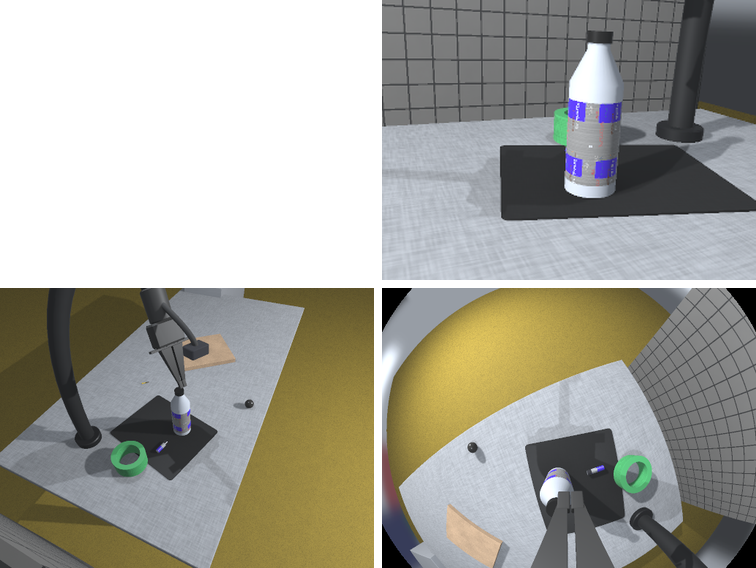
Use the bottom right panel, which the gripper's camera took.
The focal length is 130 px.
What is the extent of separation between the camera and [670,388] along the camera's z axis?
0.384 metres

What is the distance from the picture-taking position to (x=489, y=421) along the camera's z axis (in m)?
0.359

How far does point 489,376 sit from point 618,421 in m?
1.570

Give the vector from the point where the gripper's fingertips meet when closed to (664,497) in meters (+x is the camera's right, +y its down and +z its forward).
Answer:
(0.366, 0.205, 0.244)

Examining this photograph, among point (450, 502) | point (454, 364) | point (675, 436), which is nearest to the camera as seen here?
point (450, 502)

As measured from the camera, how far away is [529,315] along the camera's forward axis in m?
1.494

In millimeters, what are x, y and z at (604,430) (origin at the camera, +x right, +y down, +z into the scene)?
(104, 8, 376)

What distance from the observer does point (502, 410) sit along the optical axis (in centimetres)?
36.7

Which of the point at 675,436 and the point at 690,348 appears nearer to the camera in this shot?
the point at 690,348

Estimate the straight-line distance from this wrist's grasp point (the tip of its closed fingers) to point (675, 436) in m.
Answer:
0.582

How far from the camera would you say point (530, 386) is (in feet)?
4.325

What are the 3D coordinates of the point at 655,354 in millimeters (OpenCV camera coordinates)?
(331, -283, 372)

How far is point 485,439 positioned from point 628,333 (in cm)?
232.4

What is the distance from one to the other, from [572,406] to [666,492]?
1.582 feet

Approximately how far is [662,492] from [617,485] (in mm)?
216

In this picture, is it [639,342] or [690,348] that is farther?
[639,342]

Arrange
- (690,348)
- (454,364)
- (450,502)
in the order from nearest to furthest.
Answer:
(690,348), (450,502), (454,364)

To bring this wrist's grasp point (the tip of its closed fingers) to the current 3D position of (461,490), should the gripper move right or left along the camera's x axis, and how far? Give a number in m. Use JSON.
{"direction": "left", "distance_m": 0.385}

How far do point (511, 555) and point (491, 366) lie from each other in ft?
5.924

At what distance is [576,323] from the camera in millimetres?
1509

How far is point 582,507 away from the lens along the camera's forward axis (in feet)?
0.314

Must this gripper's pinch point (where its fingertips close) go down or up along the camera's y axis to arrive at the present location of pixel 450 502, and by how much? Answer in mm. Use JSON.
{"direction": "down", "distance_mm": 227}

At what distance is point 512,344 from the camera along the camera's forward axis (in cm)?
138.9

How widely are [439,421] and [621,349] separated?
2.723 m

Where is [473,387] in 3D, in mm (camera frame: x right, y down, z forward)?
(-1200, -506, 1274)

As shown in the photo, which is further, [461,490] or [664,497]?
[664,497]

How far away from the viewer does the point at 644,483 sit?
31.3 cm
